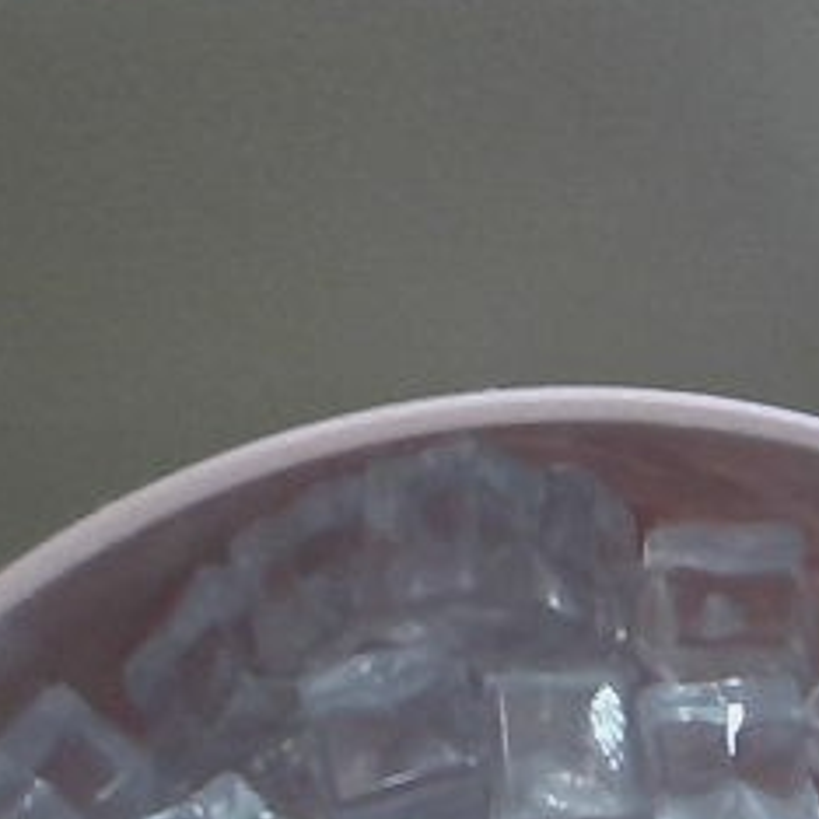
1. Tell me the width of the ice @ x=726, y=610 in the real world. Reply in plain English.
Around 2.3 cm, I'd say.
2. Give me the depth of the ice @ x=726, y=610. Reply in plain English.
Estimated at 21.5 cm.
